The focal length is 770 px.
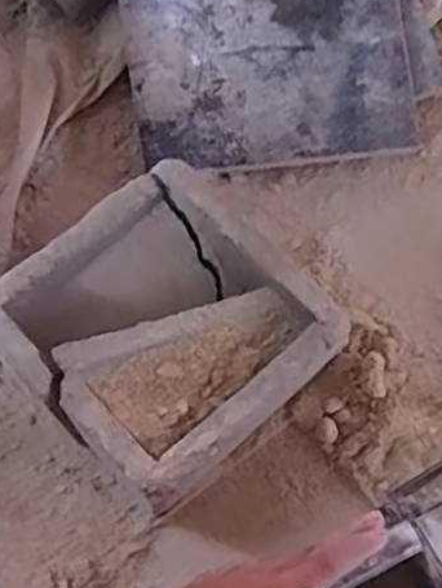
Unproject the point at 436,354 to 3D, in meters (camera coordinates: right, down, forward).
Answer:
(0.181, 0.051, 0.643)

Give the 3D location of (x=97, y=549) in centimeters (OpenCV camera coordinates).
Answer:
(-9.4, 19.4, 58.0)

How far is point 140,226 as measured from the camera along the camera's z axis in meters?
0.598

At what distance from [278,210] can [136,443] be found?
271mm

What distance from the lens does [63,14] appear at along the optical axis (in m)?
0.746

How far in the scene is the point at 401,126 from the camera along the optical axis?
2.297 ft

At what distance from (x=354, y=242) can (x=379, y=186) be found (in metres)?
0.063

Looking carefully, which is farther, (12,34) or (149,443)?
(12,34)

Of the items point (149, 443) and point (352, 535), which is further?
point (149, 443)

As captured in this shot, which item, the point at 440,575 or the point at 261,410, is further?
the point at 261,410

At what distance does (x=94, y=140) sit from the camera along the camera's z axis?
0.720m

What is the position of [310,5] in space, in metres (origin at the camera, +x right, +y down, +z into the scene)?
(0.081, -0.258, 0.700)

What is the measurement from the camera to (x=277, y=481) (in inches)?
23.75

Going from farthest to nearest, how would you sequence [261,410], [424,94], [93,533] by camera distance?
[424,94], [93,533], [261,410]

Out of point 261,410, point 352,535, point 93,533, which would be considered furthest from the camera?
point 93,533

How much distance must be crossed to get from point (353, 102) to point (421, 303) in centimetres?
19.1

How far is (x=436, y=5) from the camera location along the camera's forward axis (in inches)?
29.66

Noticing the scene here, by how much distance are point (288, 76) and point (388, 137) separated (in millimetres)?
105

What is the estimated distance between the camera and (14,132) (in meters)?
0.716

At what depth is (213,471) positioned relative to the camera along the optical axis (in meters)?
0.601

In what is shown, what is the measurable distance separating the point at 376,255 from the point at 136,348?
0.249m

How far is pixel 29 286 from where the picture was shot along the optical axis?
0.566 meters

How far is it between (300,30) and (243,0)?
5.8 centimetres
